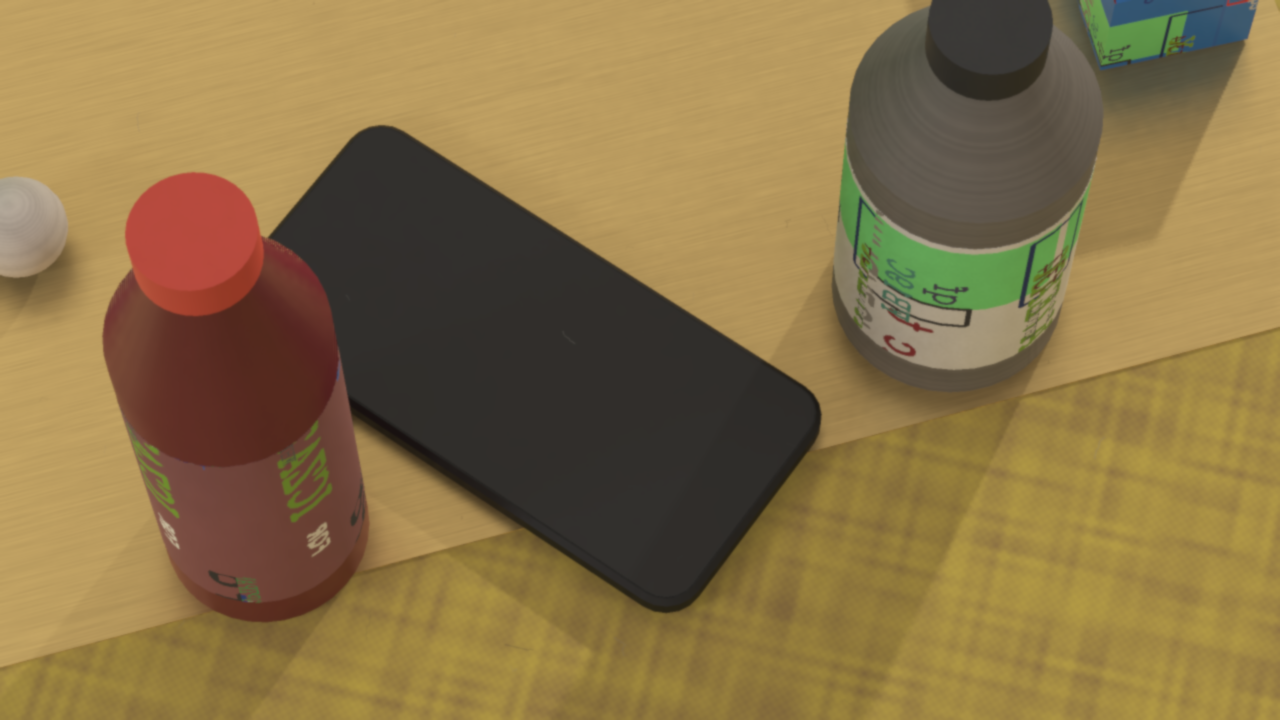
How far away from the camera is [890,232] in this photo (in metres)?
0.93

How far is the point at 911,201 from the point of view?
909 mm

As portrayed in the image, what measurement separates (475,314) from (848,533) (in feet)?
0.39

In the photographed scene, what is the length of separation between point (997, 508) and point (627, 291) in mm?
117

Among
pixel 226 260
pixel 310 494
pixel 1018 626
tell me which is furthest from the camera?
pixel 1018 626

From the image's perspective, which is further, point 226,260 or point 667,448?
point 667,448

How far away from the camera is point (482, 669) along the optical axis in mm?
968

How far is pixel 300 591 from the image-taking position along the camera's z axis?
959 mm

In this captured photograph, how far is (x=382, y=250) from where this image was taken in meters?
1.01

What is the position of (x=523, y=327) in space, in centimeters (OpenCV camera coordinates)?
(-3.2, -0.9, 100.0)

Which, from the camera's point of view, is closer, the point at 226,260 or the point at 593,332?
the point at 226,260

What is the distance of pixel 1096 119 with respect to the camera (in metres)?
0.92

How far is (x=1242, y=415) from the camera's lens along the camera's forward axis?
3.273 ft

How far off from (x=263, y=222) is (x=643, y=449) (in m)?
0.13

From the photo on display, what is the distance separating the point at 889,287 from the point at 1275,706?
15.0cm

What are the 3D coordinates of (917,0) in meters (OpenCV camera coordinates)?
(0.080, -0.103, 1.052)

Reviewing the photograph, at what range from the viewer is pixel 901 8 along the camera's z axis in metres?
1.05
